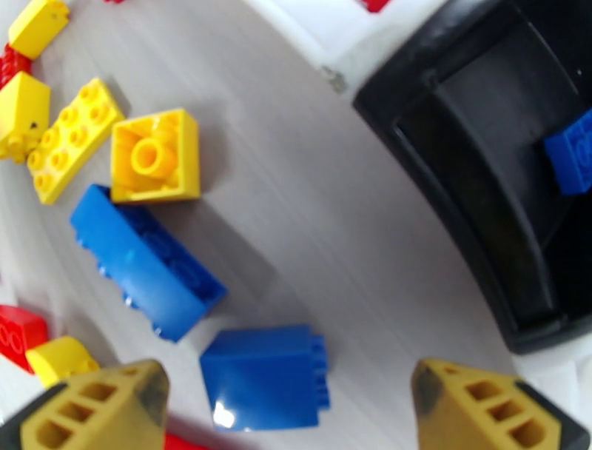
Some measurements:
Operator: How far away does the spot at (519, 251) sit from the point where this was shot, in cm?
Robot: 7.9 centimetres
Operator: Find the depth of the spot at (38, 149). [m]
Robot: 0.117 metres
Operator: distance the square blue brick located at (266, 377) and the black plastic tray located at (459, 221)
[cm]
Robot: 8.1 centimetres
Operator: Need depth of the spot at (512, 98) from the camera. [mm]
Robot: 118 millimetres
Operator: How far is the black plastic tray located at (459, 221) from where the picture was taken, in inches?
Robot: 3.6 inches
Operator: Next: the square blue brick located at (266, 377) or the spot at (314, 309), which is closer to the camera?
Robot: The square blue brick located at (266, 377)
